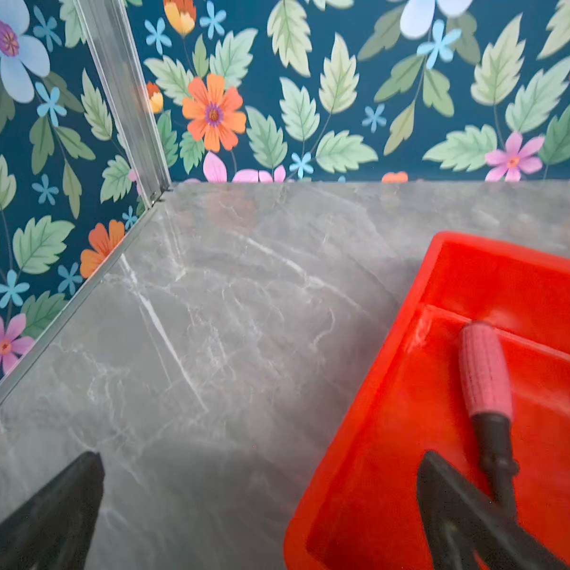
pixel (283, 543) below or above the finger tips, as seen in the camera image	Below.
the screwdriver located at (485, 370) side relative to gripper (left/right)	Right.
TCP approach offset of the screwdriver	7.6 centimetres.
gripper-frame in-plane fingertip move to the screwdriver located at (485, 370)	Right by 12.2 centimetres and down by 3.1 centimetres.
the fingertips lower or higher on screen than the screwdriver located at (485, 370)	Lower.
